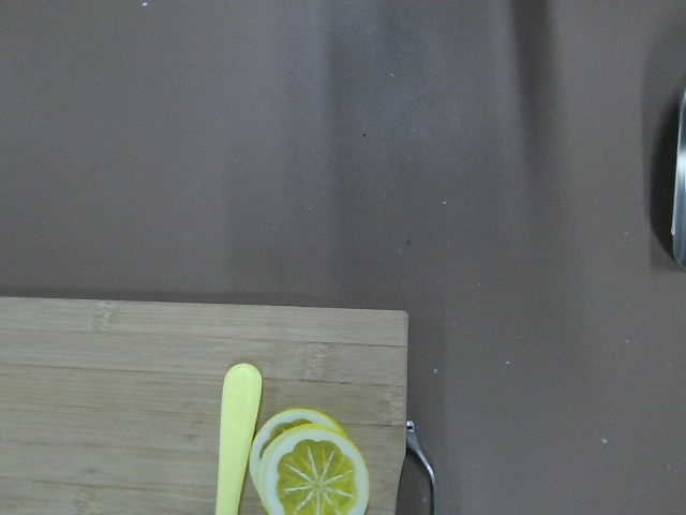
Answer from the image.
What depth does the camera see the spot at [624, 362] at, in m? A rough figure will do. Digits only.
0.29
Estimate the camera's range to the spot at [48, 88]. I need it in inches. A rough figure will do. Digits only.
13
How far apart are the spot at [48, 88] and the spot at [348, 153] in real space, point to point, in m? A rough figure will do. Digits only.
0.21
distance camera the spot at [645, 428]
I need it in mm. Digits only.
283
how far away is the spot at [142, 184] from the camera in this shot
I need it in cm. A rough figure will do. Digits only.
33
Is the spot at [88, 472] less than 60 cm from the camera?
yes
